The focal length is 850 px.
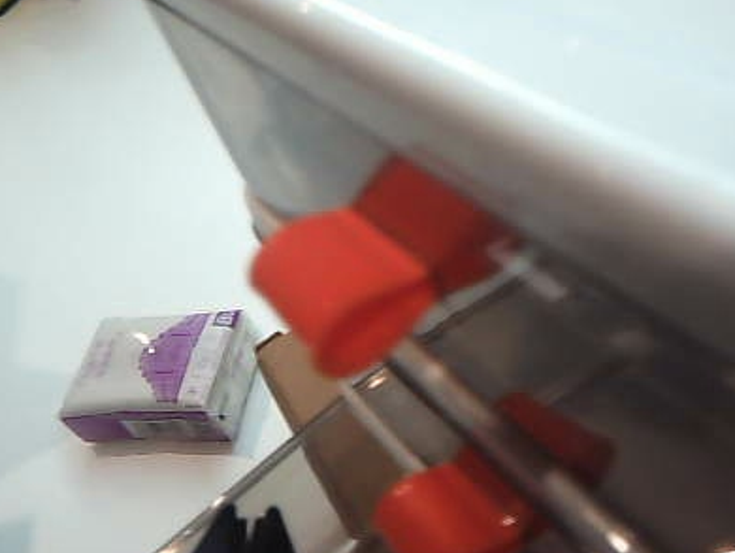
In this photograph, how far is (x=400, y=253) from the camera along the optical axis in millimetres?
82

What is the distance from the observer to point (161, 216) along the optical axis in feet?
1.64

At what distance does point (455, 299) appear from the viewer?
8.5 cm

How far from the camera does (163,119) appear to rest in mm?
580

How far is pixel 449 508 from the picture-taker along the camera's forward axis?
4.58 inches

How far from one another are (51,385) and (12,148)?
26.7 cm

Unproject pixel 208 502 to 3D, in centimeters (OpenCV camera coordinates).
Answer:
(-6.4, 9.0, 34.8)

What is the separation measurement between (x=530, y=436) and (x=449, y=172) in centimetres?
4.2

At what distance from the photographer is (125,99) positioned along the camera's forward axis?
622 millimetres

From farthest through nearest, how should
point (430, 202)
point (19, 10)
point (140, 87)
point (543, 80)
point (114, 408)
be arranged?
point (19, 10) → point (140, 87) → point (114, 408) → point (430, 202) → point (543, 80)

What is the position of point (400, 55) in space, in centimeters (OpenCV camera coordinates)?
(0.2, -1.6, 6.1)

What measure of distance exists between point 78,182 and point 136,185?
53 mm

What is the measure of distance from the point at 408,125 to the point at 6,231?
530 millimetres

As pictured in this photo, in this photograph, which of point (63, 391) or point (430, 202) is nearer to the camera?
point (430, 202)

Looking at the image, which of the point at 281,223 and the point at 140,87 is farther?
the point at 140,87

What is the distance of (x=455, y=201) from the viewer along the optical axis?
71mm

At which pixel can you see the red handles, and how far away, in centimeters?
(342, 287), 8.1 centimeters

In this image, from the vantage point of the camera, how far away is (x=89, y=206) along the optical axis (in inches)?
20.86
